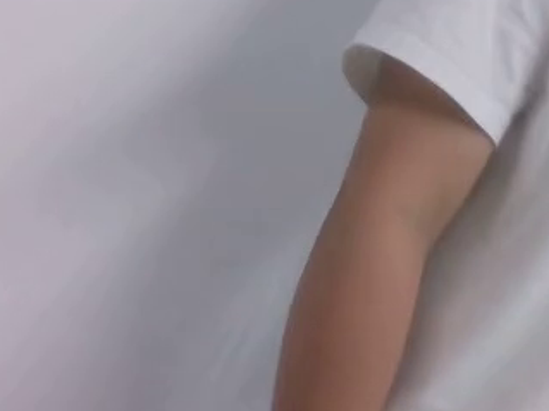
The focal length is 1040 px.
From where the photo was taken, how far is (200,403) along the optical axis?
0.823 meters

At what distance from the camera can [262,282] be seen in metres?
0.822

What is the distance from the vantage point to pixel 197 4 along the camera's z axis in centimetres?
78.8

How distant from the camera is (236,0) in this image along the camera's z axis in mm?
795

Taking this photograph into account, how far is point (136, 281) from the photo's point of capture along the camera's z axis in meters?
0.800

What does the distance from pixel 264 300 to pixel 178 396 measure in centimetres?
10.0

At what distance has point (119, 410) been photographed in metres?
0.809

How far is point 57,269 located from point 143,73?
158 millimetres

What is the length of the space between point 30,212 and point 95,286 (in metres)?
0.072

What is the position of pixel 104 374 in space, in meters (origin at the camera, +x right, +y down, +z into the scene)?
(-0.129, 0.128, 0.802)

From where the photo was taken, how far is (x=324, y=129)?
82.2cm

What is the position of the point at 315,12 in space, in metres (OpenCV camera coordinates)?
(0.032, -0.148, 0.810)

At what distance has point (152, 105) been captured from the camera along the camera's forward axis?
0.789 meters

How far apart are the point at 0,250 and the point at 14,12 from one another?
0.169 m

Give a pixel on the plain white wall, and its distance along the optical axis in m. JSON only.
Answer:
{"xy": [40, 190], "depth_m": 0.775}
